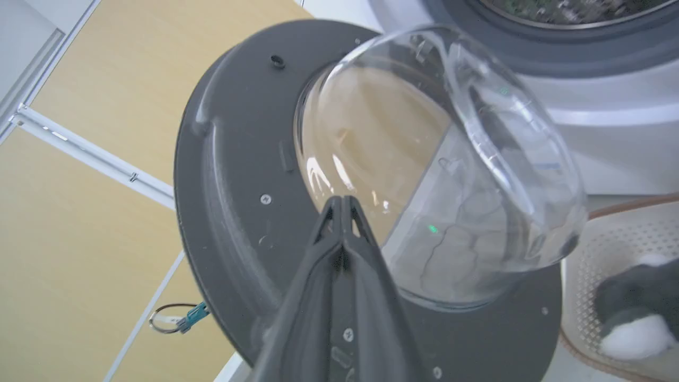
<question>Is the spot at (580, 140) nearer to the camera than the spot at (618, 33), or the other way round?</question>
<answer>The spot at (618, 33) is nearer the lens.</answer>
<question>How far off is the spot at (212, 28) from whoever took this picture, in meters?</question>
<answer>It's 0.895 meters away.</answer>
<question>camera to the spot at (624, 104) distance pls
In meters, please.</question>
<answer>Its depth is about 0.327 meters.</answer>
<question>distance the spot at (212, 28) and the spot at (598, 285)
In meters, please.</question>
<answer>They're about 1.219 meters apart.</answer>
